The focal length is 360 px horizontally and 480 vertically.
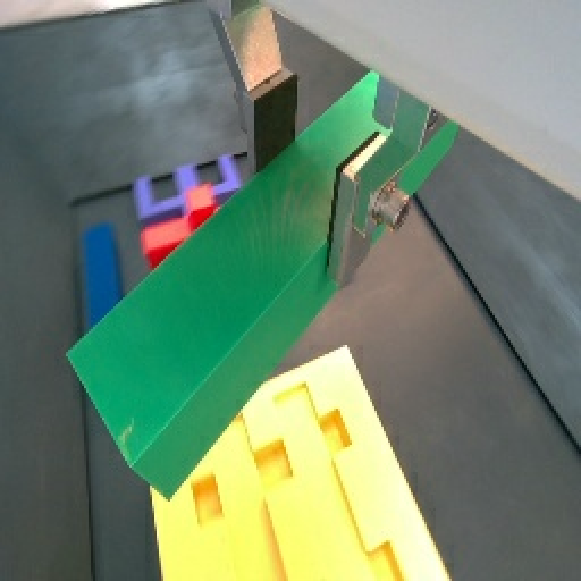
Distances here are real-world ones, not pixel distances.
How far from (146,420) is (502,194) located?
56.7 cm

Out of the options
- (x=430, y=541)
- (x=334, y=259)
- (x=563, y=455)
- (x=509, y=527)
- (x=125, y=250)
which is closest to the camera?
(x=334, y=259)

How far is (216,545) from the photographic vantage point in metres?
0.312

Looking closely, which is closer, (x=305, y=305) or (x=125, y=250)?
(x=305, y=305)

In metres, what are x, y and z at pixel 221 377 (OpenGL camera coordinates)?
(-0.021, -0.022, -0.122)

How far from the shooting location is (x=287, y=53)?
62.0cm

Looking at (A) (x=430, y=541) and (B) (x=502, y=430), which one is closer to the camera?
(A) (x=430, y=541)

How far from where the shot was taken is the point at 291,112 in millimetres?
155

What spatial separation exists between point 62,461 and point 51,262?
214mm

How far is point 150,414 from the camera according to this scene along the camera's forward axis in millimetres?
109

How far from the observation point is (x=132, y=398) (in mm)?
111

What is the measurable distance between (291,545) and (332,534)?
0.134 feet

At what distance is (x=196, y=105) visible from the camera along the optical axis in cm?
59.6

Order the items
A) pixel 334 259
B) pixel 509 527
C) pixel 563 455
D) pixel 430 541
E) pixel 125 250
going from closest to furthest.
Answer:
pixel 334 259, pixel 430 541, pixel 509 527, pixel 563 455, pixel 125 250

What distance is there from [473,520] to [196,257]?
0.393m

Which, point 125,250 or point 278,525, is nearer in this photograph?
point 278,525

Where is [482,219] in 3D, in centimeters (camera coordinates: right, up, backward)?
(29.7, 8.3, -52.9)

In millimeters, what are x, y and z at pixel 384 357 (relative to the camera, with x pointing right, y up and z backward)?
(133, -63, -466)

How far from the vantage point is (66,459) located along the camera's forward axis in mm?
368

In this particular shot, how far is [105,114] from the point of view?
21.96 inches

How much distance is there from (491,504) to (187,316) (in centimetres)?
40.9

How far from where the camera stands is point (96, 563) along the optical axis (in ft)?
1.138

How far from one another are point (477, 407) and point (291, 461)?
0.250 metres
